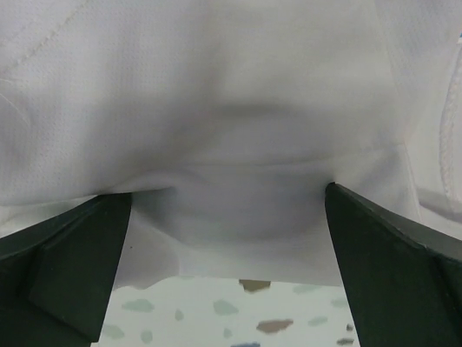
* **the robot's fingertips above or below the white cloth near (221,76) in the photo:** below
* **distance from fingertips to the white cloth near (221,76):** 2.0 inches
